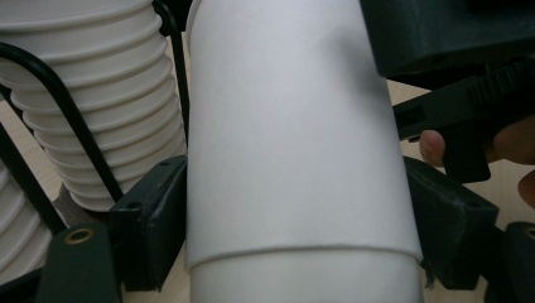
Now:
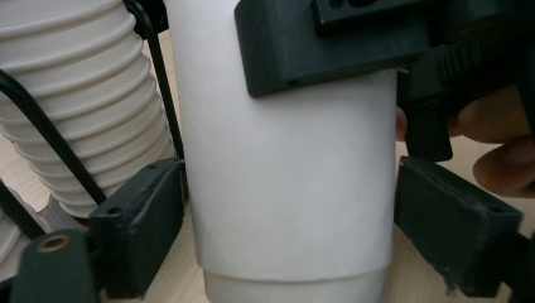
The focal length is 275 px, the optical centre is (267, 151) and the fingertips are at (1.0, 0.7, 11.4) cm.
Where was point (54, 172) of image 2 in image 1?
[73, 163]
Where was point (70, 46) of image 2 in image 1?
[103, 41]
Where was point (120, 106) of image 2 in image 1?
[143, 102]
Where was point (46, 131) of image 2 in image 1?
[74, 122]
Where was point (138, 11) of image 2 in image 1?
[164, 13]
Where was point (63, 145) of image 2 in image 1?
[88, 137]
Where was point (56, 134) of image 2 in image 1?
[83, 125]
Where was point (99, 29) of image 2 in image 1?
[130, 27]
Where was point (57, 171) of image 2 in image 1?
[76, 162]
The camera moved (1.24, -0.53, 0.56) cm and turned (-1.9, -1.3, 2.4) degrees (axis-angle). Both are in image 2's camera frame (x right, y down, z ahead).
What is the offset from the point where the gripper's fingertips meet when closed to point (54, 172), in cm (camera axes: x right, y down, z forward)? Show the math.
In image 1: (73, 163)
Lens distortion: small
With the camera's turn undone = (73, 163) rotated by (1.9, 1.3, -2.4) degrees = (83, 162)
Shift in x = 83 − 54 = 29 px
Pixels from centre = 83 − 267 = -184 px
Depth = (focal length × move right − pixels from centre × move ahead) ÷ shift = (275 × 1.24 − (-184) × 0.56) ÷ 29 = (341 − (-103.04)) ÷ 29 = 444.04 ÷ 29 = 15.3 cm
Right of the camera ≈ -12.0 cm
Down from the camera ≈ 1.2 cm
Offset = (right, down, depth) − fingertips = (-12.0, 1.2, 15.3) − (1.0, 0.7, 11.4) = (-13.0, 0.5, 3.9) cm
If I closed now, would that point be between the fingertips? no
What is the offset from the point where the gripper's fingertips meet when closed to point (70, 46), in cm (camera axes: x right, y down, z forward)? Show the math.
In image 1: (103, 41)
Lens distortion: small
With the camera's turn undone = (103, 41) rotated by (1.9, 1.3, -2.4) degrees = (105, 39)
Shift in x = 105 − 70 = 35 px
Pixels from centre = 105 − 267 = -162 px
Depth = (focal length × move right − pixels from centre × move ahead) ÷ shift = (275 × 1.24 − (-162) × 0.56) ÷ 35 = (341 − (-90.72)) ÷ 35 = 431.72 ÷ 35 = 12.3 cm
Right of the camera ≈ -9.0 cm
Down from the camera ≈ -4.8 cm
Offset = (right, down, depth) − fingertips = (-9.0, -4.8, 12.3) − (1.0, 0.7, 11.4) = (-10.0, -5.5, 0.9) cm
If I closed now, would that point be between the fingertips? no
